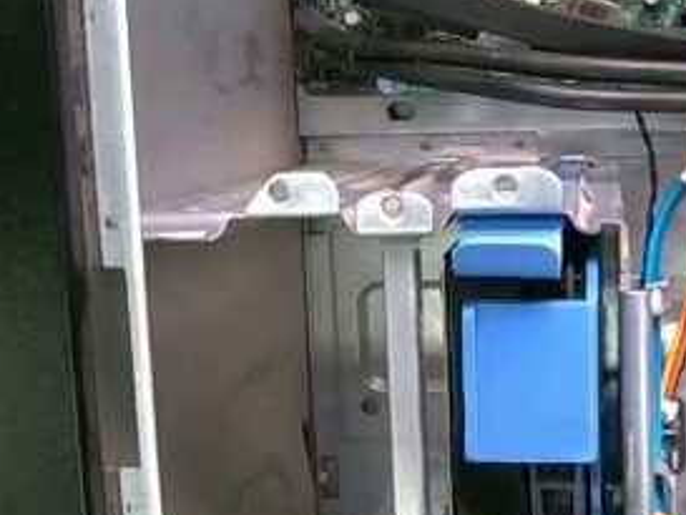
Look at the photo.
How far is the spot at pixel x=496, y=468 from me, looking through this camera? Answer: approx. 16.4 centimetres
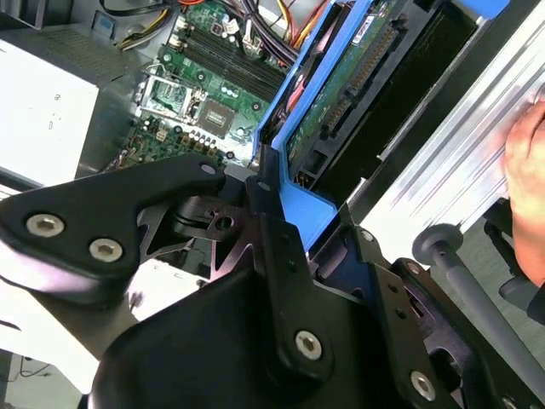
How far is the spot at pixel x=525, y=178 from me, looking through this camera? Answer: approx. 45.0 centimetres
